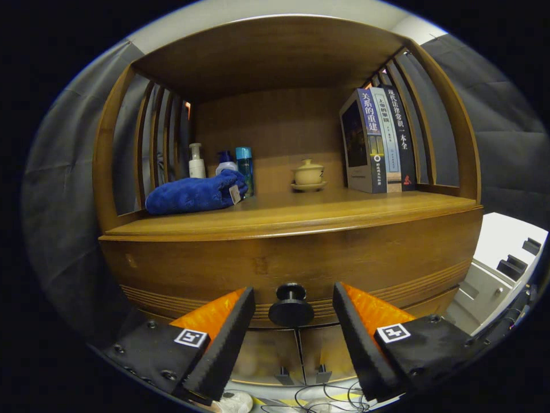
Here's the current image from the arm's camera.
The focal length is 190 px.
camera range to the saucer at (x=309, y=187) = 437 millimetres
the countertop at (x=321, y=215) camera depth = 192 millimetres
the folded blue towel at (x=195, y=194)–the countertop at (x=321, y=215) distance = 210 millimetres
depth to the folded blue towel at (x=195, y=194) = 292 millimetres
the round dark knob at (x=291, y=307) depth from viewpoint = 135 millimetres
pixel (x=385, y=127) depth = 290 millimetres
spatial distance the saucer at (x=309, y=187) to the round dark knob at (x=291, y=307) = 342 millimetres
